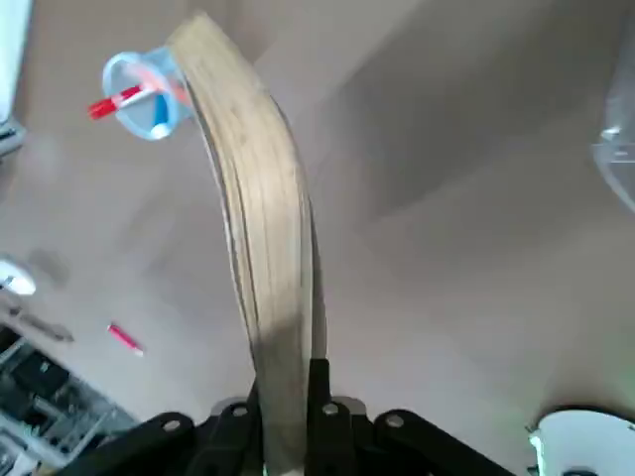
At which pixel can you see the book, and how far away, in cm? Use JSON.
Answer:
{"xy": [248, 238], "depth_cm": 11.0}

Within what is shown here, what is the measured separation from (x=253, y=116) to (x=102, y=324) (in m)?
1.23

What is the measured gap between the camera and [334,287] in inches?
24.55

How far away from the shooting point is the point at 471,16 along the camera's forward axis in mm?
334

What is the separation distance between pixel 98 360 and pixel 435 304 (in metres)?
1.29

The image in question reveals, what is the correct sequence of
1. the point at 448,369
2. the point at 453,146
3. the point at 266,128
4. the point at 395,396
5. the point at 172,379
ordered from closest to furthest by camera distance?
the point at 266,128, the point at 453,146, the point at 448,369, the point at 395,396, the point at 172,379

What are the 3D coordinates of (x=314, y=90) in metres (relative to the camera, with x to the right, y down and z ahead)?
(-0.005, -0.169, 0.433)

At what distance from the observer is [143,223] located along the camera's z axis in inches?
28.54

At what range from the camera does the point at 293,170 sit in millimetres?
115

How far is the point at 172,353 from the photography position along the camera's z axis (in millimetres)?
1054

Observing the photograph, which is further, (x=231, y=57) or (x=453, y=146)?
(x=453, y=146)

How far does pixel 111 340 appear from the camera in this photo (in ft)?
3.89

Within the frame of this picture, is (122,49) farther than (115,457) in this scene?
Yes

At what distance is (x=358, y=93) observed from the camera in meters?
0.42

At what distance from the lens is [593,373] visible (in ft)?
1.72

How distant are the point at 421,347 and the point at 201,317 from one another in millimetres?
489

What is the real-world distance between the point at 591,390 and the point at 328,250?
42.7 centimetres

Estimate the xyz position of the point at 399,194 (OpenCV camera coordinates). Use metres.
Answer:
(0.099, -0.055, 0.472)
